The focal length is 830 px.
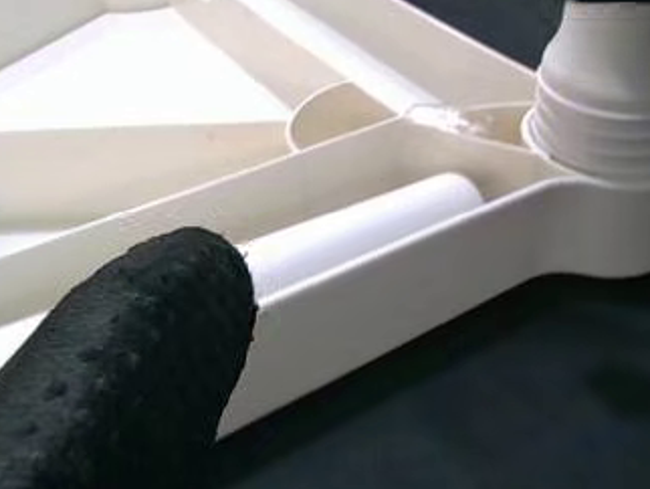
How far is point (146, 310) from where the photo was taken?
81 mm

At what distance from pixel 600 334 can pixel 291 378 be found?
8.8 centimetres

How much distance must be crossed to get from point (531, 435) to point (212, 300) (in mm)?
135

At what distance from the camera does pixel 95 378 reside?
0.071 metres

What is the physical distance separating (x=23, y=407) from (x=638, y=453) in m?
0.166

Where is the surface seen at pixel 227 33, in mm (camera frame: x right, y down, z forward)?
(-45, -97, 384)

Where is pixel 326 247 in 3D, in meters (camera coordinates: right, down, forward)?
(0.001, 0.001, 0.226)

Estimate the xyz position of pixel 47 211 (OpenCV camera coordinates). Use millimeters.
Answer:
(-89, -11, 282)

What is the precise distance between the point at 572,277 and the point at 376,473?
0.301 feet

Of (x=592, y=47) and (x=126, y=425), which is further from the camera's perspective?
(x=592, y=47)

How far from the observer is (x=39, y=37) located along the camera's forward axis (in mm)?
398

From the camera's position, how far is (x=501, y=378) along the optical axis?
0.721ft

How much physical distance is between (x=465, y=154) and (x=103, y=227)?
0.109 metres

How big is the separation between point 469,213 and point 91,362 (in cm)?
17.2

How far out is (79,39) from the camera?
40.5cm

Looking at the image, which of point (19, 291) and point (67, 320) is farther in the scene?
point (19, 291)

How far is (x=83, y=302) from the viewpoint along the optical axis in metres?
0.081

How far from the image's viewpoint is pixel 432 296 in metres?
0.233

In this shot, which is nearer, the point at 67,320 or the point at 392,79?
the point at 67,320

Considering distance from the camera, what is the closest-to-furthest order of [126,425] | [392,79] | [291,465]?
1. [126,425]
2. [291,465]
3. [392,79]

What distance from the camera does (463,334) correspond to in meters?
0.234

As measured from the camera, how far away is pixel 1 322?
21.9 cm

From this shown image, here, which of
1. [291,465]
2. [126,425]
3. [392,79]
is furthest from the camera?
[392,79]
